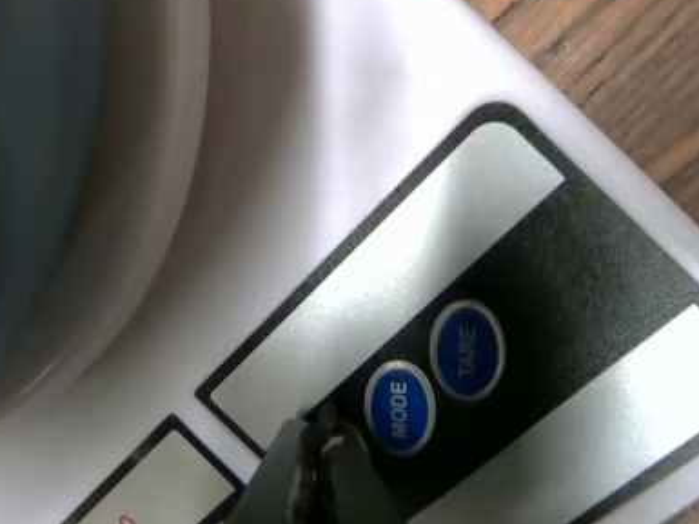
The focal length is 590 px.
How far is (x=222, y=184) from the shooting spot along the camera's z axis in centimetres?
9.4

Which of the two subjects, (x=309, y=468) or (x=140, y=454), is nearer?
(x=309, y=468)

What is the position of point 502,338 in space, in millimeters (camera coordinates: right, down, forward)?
(22, 11, 87)

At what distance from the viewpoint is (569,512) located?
9.1 cm

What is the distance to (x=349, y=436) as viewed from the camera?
87 mm

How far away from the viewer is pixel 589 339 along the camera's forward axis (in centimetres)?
8.5

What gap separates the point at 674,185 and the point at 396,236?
0.150 ft

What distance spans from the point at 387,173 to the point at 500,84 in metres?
0.02

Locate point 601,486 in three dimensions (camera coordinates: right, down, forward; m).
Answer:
(0.037, 0.033, 0.089)

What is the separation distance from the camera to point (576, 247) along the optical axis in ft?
0.27

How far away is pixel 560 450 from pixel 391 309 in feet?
0.11

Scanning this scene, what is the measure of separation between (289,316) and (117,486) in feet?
0.16

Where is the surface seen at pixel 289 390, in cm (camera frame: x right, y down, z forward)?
(-1.0, 2.1, 9.7)

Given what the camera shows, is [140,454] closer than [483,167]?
No

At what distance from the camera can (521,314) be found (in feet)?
0.28

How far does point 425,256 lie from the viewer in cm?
8.8

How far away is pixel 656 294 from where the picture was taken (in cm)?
8.2

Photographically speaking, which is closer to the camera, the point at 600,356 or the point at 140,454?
the point at 600,356

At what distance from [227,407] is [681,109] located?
0.09 metres

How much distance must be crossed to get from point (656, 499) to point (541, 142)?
55mm

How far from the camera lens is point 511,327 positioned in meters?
0.09
